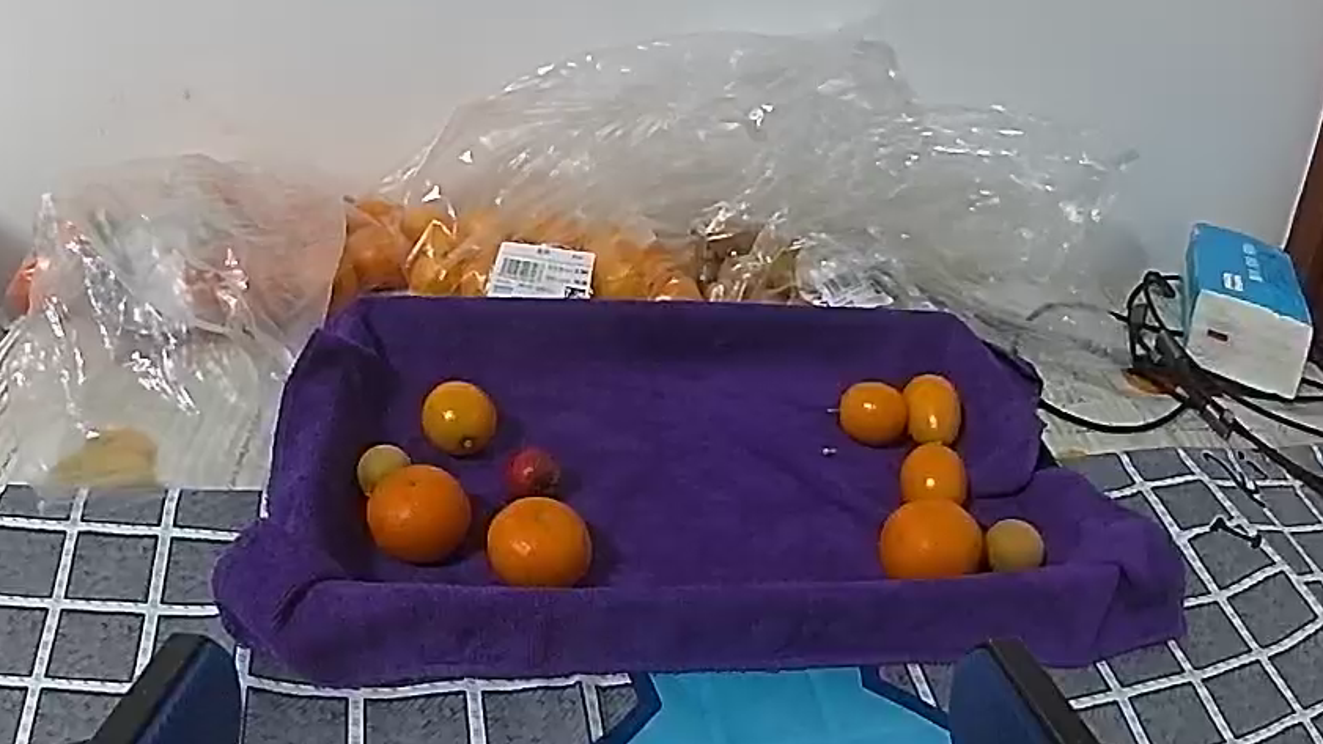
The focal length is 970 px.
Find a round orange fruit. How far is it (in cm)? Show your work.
Location: (537, 541)
Edges: (486, 541), (590, 541)
Span in pixels = 590 − 486 = 104 px
Physical span ≈ 3.9 cm
Depth = focal length × physical span ÷ span in pixels = 970 × 3.9 ÷ 104 = 36.4 cm
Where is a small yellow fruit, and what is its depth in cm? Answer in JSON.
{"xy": [1018, 541], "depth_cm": 37.8}
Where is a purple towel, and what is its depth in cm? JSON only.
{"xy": [721, 485], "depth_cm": 42.8}
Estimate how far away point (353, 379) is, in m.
0.43
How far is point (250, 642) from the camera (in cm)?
32.6
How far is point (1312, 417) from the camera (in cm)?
51.8
